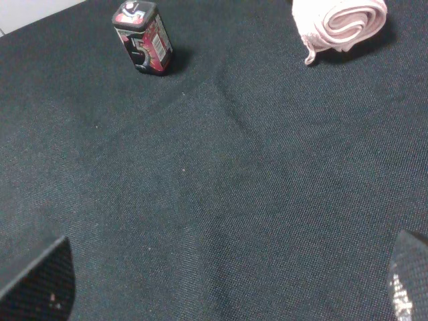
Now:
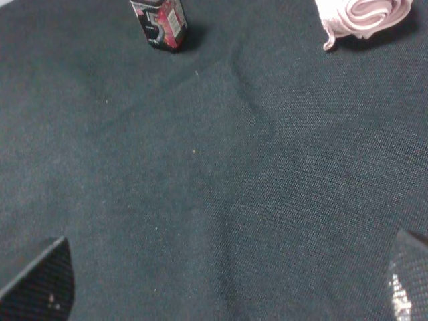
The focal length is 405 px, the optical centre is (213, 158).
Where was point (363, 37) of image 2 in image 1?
[343, 50]
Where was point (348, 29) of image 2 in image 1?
[327, 42]
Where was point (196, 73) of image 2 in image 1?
[183, 94]
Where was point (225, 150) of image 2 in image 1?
[214, 166]
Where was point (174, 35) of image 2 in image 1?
[159, 59]
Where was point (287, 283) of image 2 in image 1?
[283, 295]
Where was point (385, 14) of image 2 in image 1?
[361, 26]
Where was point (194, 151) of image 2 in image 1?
[184, 170]
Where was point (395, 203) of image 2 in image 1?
[385, 208]
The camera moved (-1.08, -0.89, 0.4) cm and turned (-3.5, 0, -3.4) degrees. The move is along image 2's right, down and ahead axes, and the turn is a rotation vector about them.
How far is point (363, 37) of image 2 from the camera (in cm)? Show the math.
Match in image 1: (343, 50)
Lens distortion: small
Corrected for the turn = (343, 50) rotated by (3.5, 0, 3.4) degrees = (352, 31)
Parallax in x = 352 - 363 = -11 px
Pixels from centre = 352 - 213 = 139 px
Depth = (focal length * move right - pixels from centre * move ahead) / parallax = (405 * (-1.08) - 139 * 0.4) / (-11) = (-437.4 - 55.6) / (-11) = -493 / (-11) = 44.8 cm
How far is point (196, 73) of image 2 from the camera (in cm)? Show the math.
Match in image 1: (183, 94)
Lens distortion: small
Corrected for the turn = (183, 94) rotated by (3.5, 0, 3.4) degrees = (187, 67)
Parallax in x = 187 - 196 = -9 px, too small to triangulate
Depth ≈ 47.6 cm
